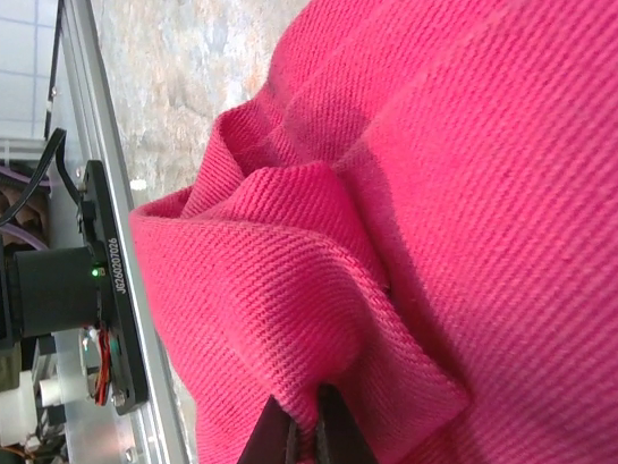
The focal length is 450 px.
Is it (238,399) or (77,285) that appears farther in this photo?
(77,285)

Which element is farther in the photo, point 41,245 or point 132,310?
point 41,245

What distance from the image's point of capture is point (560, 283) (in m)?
0.07

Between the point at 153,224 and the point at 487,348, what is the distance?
75 mm

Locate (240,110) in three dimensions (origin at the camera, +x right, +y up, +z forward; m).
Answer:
(-0.020, 0.035, 0.131)

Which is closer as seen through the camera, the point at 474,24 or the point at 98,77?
the point at 474,24

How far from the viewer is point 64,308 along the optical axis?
31.1 centimetres

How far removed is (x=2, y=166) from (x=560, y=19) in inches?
27.55

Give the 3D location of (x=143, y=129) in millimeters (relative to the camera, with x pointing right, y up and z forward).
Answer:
(-101, 62, 272)

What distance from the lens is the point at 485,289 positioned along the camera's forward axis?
7.7 cm

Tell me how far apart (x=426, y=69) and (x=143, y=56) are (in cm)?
23.2

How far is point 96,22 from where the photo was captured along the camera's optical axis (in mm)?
352

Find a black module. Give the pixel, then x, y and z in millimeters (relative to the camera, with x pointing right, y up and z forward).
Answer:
(111, 302), at (-147, -52, 326)

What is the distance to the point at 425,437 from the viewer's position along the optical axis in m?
0.09

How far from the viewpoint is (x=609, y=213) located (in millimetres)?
64

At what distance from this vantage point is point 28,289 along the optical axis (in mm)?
298

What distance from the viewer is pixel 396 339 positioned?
8.3 cm

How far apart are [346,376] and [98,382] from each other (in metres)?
0.30
